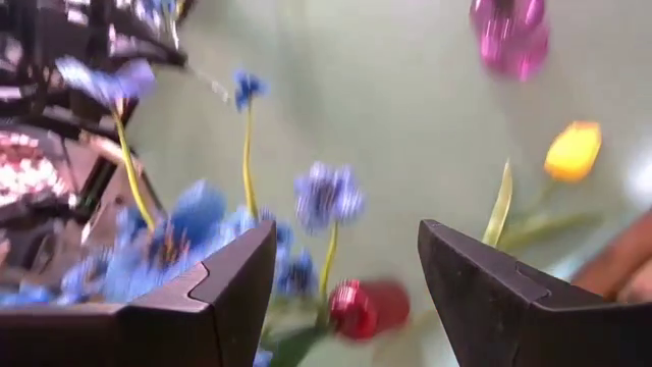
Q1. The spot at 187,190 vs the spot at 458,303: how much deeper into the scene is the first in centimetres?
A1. 58 cm

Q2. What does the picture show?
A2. A gripper's two dark jaws are over a pale surface with blue, purple and yellow flowers, a shiny red object and a pink one.

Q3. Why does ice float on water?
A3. Ice floats because it is less dense than liquid water.

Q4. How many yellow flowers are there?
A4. Just one.

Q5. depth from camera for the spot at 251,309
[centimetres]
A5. 8 cm

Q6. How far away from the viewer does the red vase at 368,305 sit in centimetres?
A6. 32 cm

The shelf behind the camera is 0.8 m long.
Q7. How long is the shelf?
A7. 0.8 m

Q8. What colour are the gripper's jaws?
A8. The gripper's jaws are black.

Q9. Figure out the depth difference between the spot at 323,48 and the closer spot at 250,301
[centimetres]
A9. 45 cm

